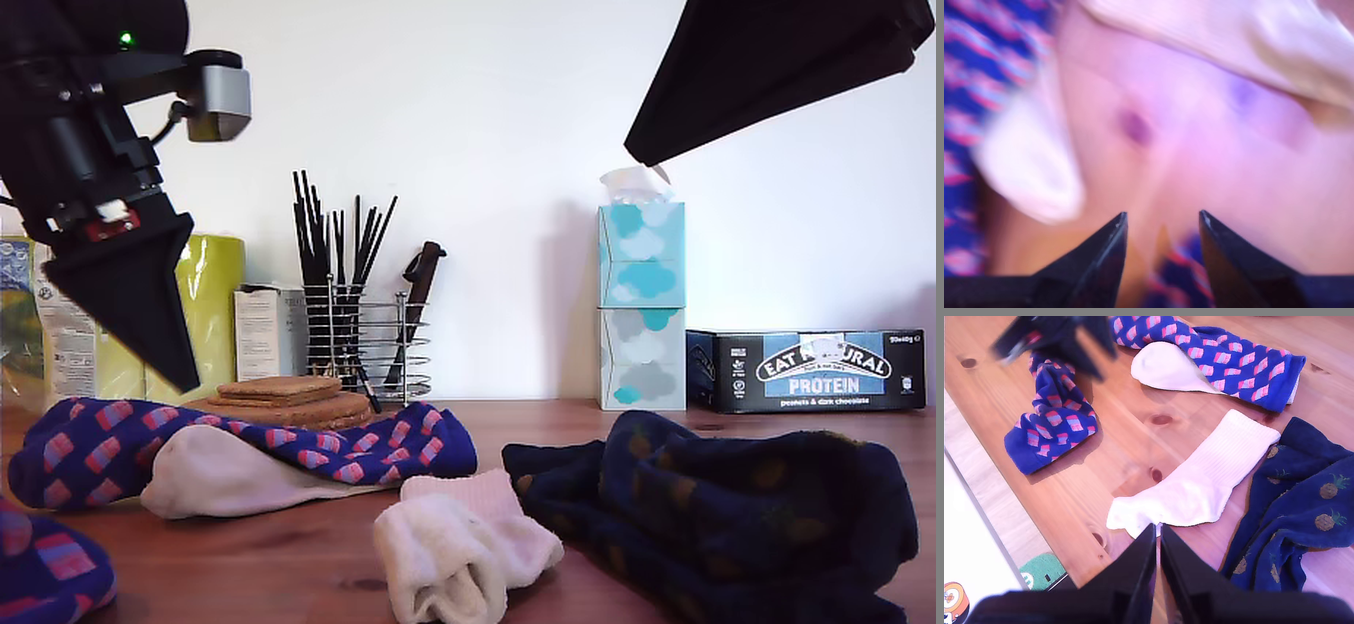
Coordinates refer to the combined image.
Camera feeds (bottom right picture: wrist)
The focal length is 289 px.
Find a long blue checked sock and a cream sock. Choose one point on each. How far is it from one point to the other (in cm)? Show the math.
Long blue checked sock: at (1231, 360), depth ≈ 38.9 cm
Cream sock: at (1164, 370), depth ≈ 39.2 cm
Gap in the image plane ≈ 9.0 cm
Depth gap = 39.2 - 38.9 = 0.3 cm
Straight-line distance = √(gap in the image plane² + depth gap²) = √(9.0² + 0.3²) = 9.0 cm
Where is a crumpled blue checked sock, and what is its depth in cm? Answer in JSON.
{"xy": [1049, 422], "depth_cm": 35.2}
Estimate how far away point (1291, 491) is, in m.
0.282
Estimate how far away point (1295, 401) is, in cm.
37.5
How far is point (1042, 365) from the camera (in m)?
0.381
